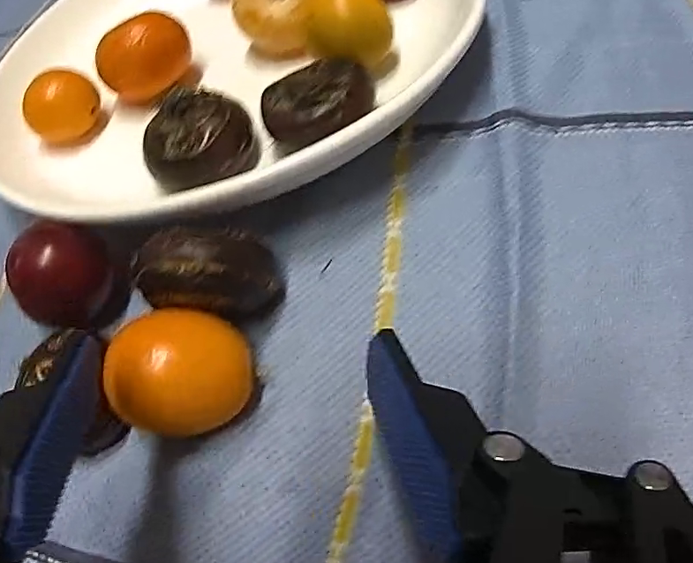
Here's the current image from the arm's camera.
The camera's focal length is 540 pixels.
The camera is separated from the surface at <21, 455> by 7.3 centimetres.
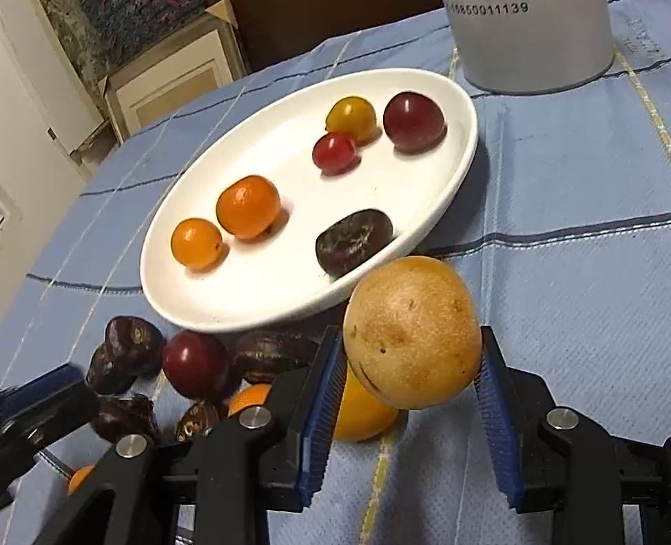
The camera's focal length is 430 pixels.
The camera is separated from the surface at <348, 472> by 16.8 centimetres.
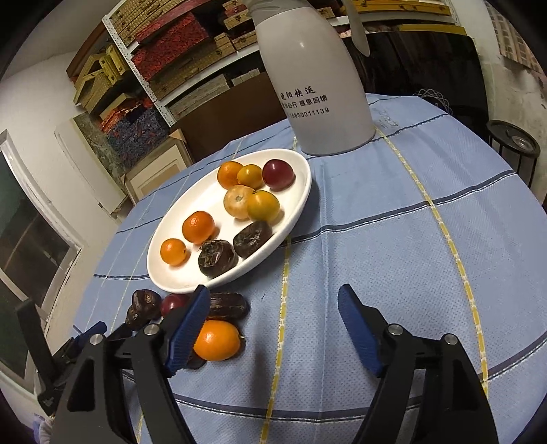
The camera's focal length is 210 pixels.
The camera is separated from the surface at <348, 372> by 11.2 centimetres.
